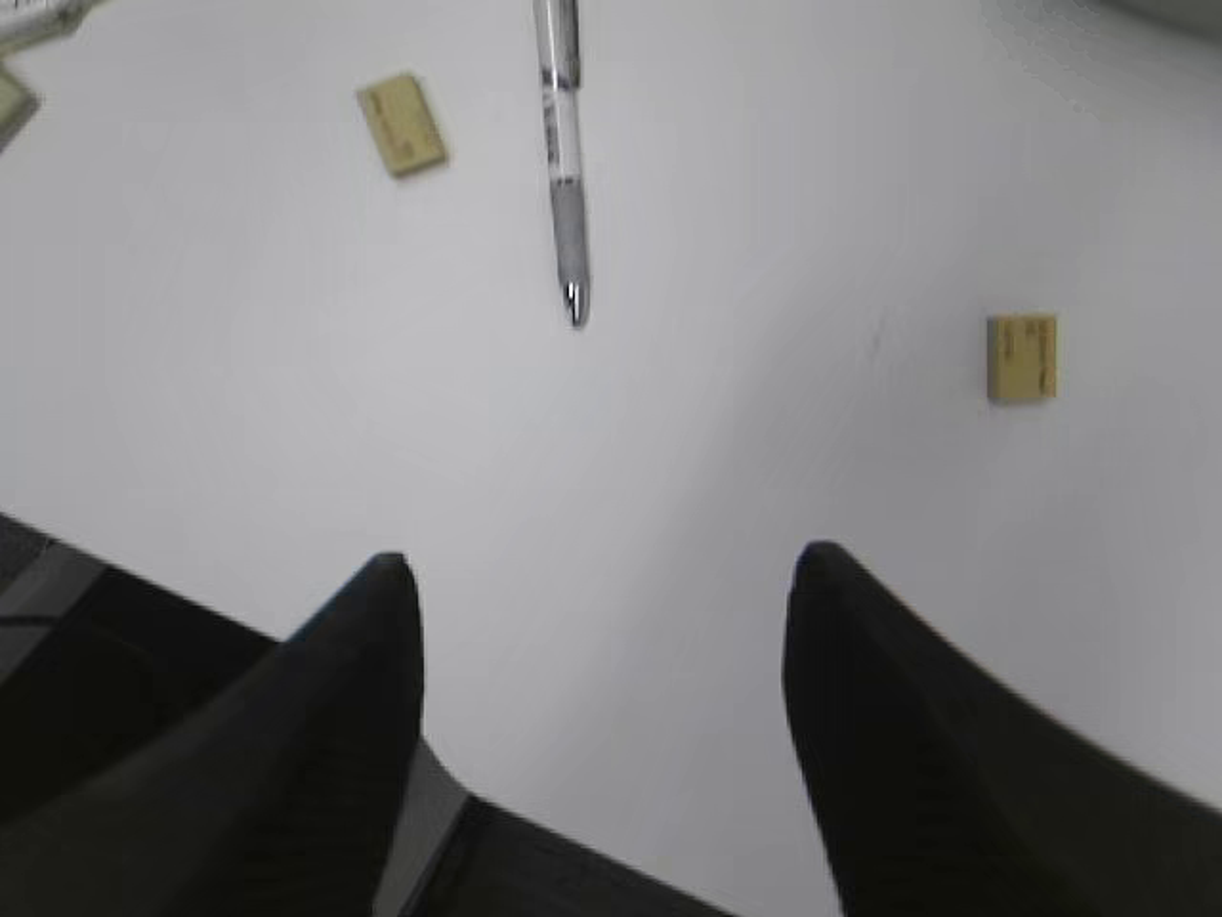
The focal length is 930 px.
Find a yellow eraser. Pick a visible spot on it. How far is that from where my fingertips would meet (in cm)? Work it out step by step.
Where the fingertips would meet: pixel (605, 619), depth ≈ 12.1 cm
Yellow eraser: pixel (396, 113), depth ≈ 32.8 cm
Ahead = object depth - fingertip depth = 32.8 - 12.1 = 20.7 cm
Right of the fingertips ≈ -7.5 cm
Down from the fingertips ≈ -13.3 cm
Straight-line distance = √(ahead² + right² + down²) = √(20.7² + (-7.5)² + (-13.3)²) = 25.7 cm
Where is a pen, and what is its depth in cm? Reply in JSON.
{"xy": [566, 77], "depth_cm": 32.8}
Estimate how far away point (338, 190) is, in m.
0.34
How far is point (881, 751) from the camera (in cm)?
8.8
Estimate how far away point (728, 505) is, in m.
0.35
